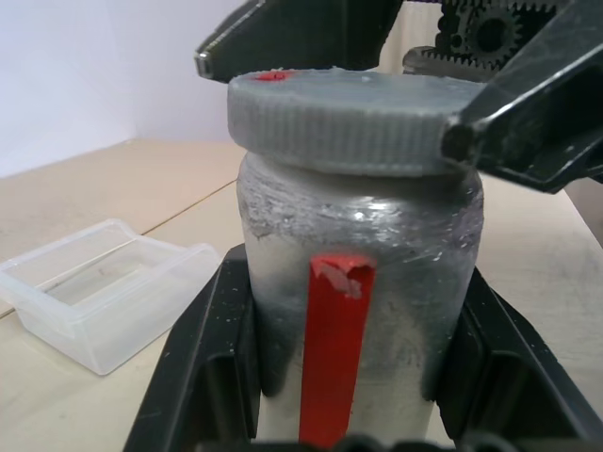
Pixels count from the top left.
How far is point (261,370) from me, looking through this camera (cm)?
7.3 cm.
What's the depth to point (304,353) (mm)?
62 mm.
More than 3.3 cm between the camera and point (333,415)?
Yes.
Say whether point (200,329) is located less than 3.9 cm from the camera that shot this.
No.
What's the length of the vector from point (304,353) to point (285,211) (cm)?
2.5 cm.
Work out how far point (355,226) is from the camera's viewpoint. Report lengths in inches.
2.1 in.
